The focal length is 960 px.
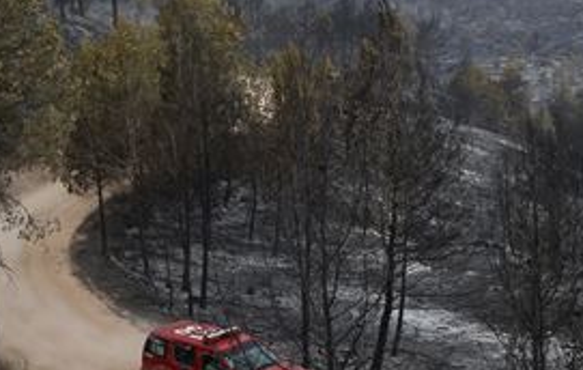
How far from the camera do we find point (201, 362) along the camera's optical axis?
23.9 meters

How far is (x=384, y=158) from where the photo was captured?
24925 millimetres

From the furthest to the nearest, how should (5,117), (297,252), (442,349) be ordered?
(442,349) → (5,117) → (297,252)

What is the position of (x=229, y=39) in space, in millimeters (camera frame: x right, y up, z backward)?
(-2347, 5587, -37591)

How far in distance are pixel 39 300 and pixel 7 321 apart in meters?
1.94

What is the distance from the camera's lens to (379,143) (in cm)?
2444

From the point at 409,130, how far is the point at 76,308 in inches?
475

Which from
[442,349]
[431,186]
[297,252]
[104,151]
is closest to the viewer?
[297,252]

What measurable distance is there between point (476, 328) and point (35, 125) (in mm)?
17978

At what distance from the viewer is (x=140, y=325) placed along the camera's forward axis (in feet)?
98.5

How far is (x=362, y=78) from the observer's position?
24102 mm

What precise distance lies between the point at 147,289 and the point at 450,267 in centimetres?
1406

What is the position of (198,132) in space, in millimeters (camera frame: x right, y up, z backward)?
(-3111, 1798, -33492)

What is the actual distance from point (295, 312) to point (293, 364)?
6.76 m

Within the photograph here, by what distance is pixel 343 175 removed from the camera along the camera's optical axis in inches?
975

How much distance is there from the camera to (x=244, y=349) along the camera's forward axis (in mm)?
23982

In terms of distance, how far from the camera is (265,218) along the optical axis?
144 feet

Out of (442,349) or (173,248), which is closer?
(442,349)

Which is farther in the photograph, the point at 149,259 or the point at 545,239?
the point at 149,259

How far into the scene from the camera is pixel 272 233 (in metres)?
42.1

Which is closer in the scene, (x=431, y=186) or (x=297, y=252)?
(x=297, y=252)

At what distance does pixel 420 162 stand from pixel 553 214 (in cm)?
899

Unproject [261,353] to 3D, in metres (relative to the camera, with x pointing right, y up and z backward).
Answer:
(-0.72, -4.20, -24.07)
